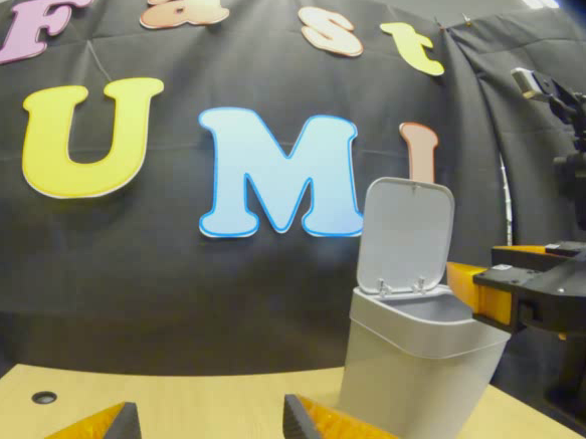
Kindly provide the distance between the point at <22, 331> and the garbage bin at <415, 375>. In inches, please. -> 31.9
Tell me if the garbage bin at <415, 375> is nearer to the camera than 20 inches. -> Yes
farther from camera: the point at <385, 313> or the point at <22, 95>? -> point at <22, 95>
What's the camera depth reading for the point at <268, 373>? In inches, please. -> 28.2
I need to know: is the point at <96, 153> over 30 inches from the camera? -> No
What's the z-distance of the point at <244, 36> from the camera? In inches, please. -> 28.9
